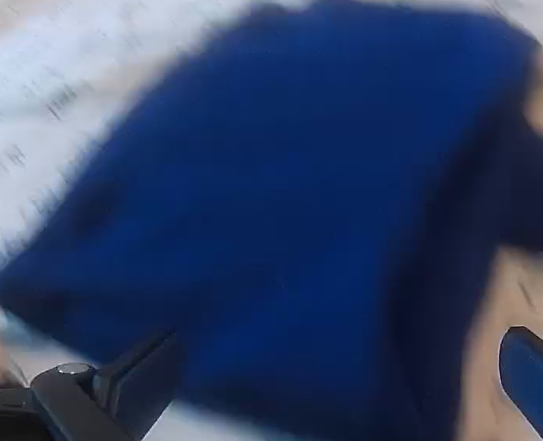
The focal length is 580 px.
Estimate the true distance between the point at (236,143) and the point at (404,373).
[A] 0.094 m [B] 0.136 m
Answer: B
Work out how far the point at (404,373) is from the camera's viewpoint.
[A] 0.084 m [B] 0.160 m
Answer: B
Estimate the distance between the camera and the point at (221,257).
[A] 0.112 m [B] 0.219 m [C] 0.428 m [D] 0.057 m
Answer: B
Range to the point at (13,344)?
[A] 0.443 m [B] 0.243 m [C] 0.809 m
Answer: B
